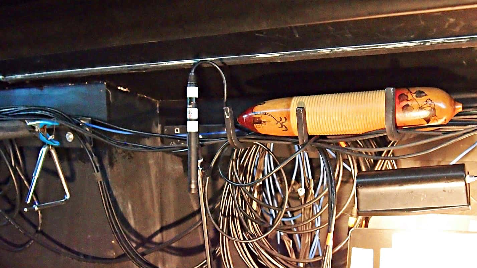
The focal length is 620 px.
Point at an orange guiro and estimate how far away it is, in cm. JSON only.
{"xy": [350, 111], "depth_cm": 93.7}
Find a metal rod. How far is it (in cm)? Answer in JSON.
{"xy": [207, 239], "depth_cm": 111.0}
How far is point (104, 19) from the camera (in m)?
1.005
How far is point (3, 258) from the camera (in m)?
1.419
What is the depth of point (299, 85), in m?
1.056
